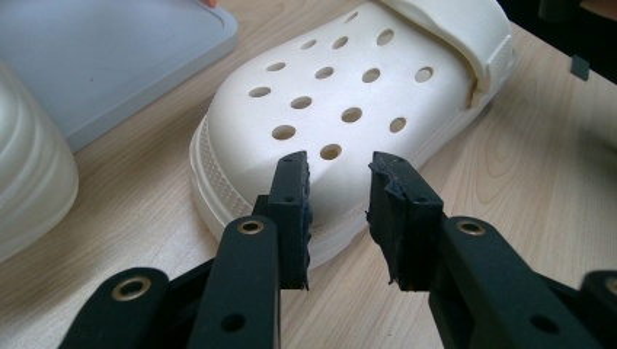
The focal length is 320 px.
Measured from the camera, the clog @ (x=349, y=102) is 12.5 centimetres away.
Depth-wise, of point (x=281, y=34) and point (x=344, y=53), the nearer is point (x=344, y=53).
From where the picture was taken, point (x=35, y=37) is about 18.0 centimetres away.
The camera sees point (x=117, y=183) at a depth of 15.8 centimetres.
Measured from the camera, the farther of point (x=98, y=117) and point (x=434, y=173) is point (x=434, y=173).
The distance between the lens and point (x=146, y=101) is 18.4 centimetres.
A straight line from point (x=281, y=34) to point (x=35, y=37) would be 15.9 centimetres long.
